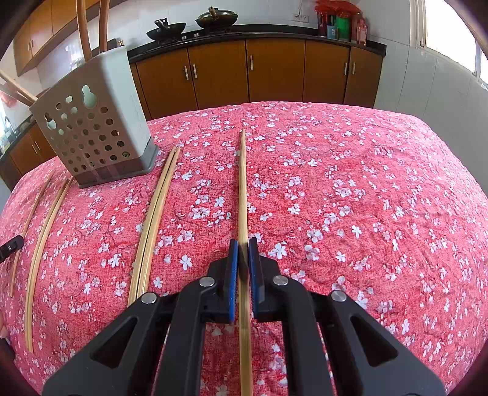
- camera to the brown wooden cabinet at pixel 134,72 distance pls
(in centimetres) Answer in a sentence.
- Relative to the camera, the brown wooden cabinet at pixel 134,72 sits at a depth of 92.2 centimetres.
